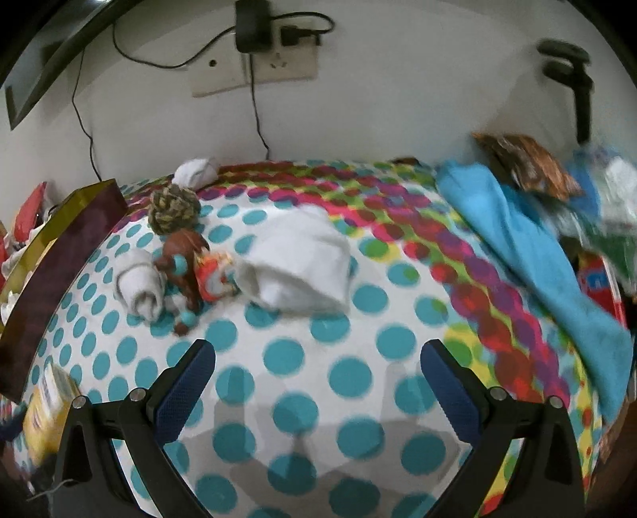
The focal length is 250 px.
the spot at (194,375) z-depth = 8.4 centimeters.
rolled white towel in view = Yes.
the spot at (485,94) range from camera = 20.0 centimeters.
folded white cloth pixel = (302,267)
